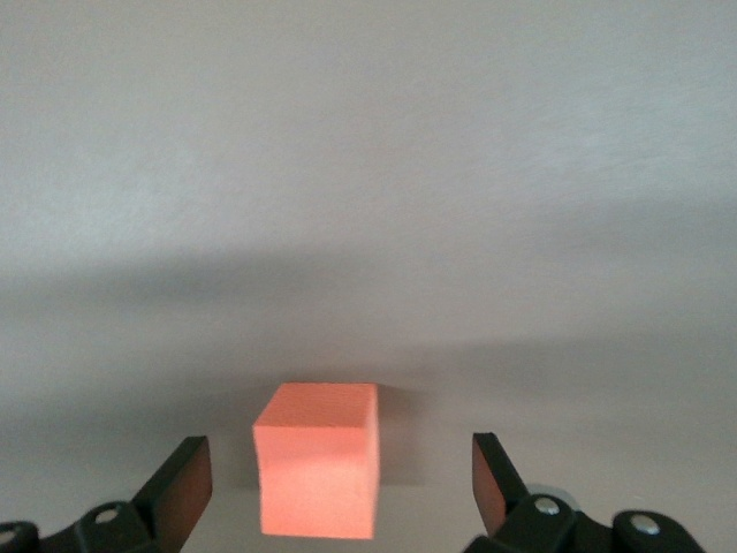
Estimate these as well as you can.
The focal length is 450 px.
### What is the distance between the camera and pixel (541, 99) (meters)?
0.242 meters

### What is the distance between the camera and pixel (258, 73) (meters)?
0.250 meters

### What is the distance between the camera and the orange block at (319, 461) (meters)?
0.221 meters

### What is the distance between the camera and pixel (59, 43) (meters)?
0.259 meters

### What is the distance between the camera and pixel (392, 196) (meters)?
0.254 meters

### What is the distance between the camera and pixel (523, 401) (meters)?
0.268 meters

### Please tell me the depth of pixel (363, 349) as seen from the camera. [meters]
0.269 meters

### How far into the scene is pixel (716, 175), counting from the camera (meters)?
0.239 meters

